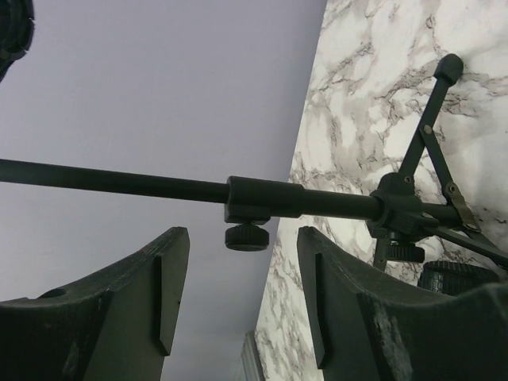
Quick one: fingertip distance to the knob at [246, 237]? approx 0.3 centimeters
